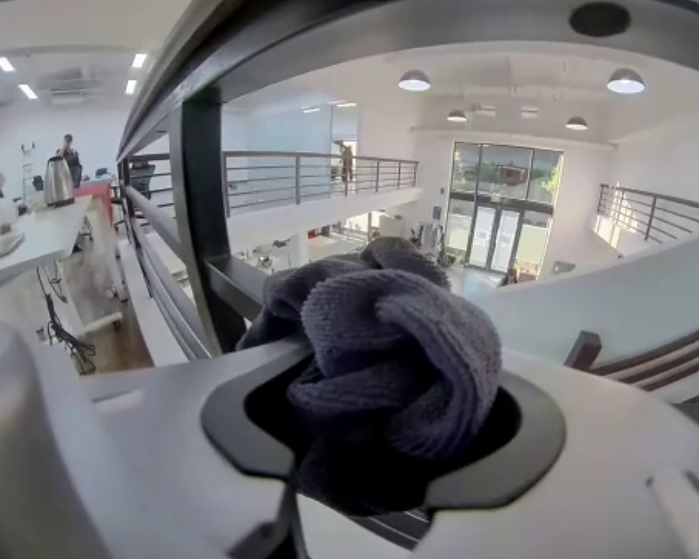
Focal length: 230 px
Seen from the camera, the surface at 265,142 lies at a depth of 567.3cm.
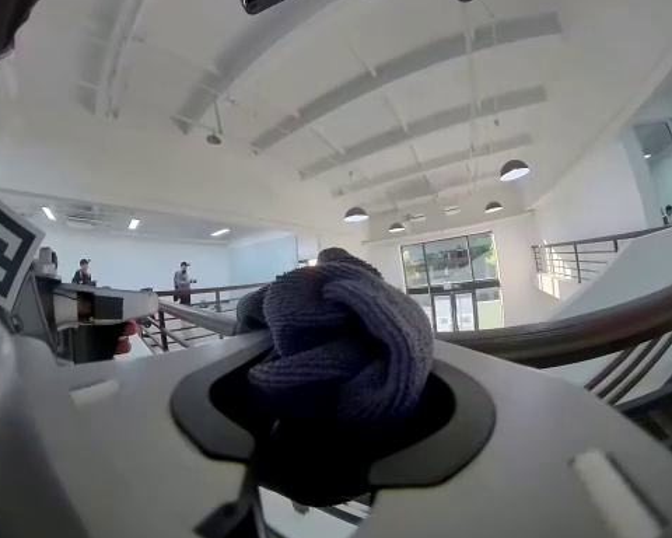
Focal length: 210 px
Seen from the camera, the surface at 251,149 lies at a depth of 347.6cm.
